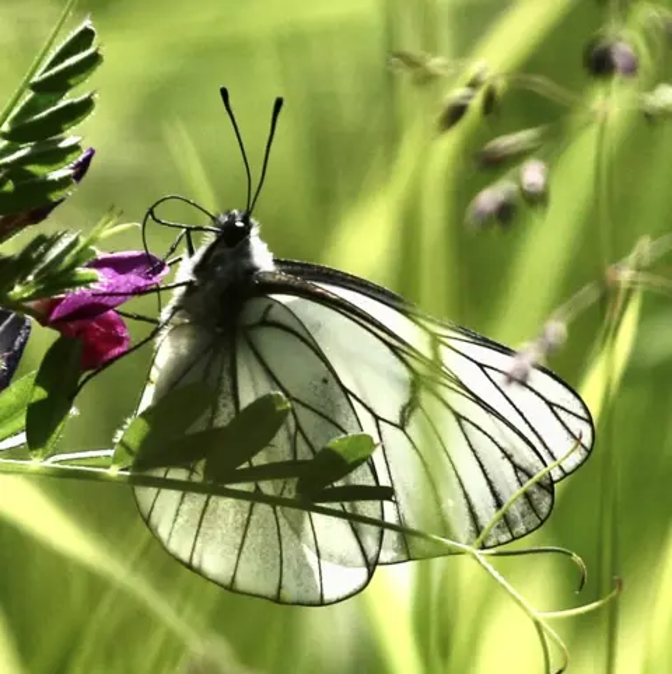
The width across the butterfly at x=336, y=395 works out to 4.3 cm.
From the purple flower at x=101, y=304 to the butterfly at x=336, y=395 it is 4.3 cm.
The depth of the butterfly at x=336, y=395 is 16.4 cm.
